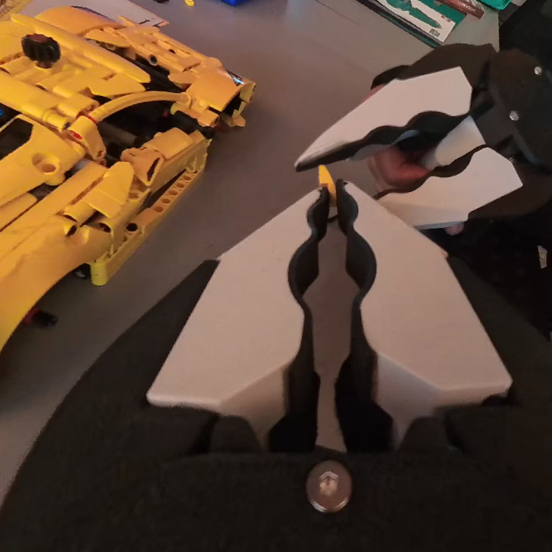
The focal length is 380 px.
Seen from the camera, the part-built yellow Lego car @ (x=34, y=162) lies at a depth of 16.1 centimetres.
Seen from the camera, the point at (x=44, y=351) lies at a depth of 18.2 centimetres.
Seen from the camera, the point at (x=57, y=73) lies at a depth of 17.5 centimetres.
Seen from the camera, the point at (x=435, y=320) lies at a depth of 7.6 centimetres.
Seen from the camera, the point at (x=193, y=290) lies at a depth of 9.1 centimetres.
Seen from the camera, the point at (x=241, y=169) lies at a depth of 27.2 centimetres.
